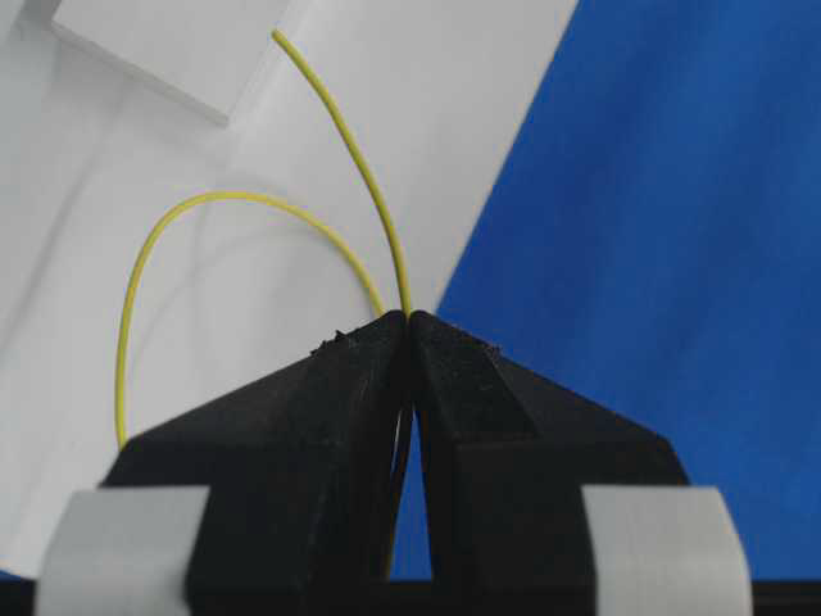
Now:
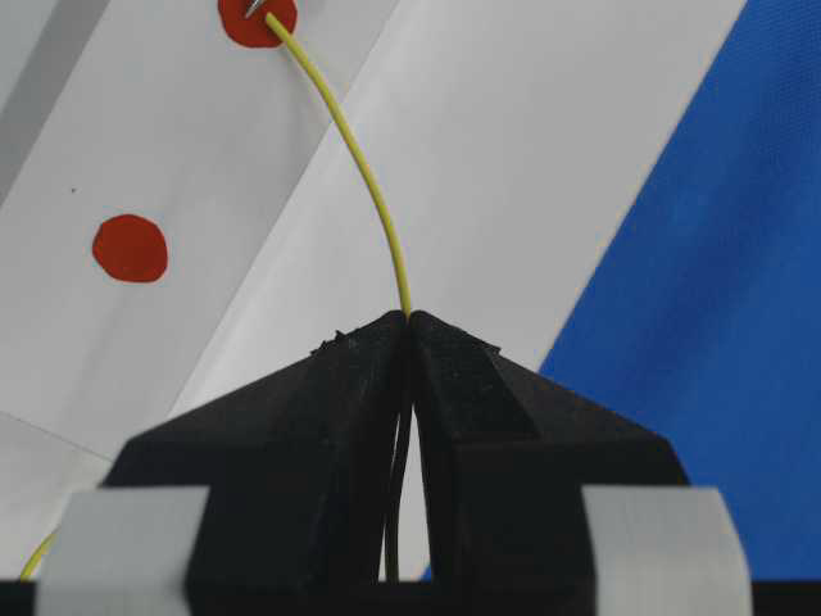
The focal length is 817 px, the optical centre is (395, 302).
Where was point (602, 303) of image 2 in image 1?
[575, 49]
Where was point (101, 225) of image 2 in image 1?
out of view
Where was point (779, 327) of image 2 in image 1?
[711, 81]
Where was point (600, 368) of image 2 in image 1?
[579, 101]
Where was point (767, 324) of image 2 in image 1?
[702, 77]
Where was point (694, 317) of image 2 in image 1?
[646, 67]
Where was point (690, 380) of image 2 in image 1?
[649, 117]
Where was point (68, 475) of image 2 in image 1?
[170, 145]
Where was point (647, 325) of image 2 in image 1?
[610, 69]
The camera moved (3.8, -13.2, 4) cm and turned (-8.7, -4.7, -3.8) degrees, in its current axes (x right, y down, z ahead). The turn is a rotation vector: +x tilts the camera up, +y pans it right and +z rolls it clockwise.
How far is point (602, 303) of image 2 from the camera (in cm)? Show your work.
Match in image 1: (575, 49)
Lens distortion: small
With the camera's turn undone = (575, 49) rotated by (8.7, 4.7, 3.8) degrees = (683, -86)
Shift in y = -86 - 303 = -389 px
Pixels from centre = -86 - 302 = -388 px
Depth = (focal length × move down - pixels from centre × move ahead) / shift = (817 × (-13.2) - (-388) × 4) / (-389) = (-10784.4 - (-1552)) / (-389) = -9232.4 / (-389) = 23.7 cm
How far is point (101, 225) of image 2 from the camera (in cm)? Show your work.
Match in image 1: out of view, so can't triangulate
Depth ≈ 18.4 cm
